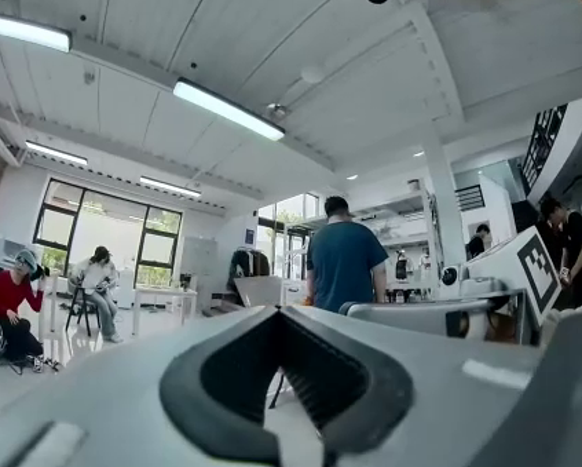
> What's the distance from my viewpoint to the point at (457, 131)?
6.4 feet
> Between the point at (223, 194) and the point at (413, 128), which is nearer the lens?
the point at (413, 128)
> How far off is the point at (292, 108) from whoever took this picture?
6.8 feet
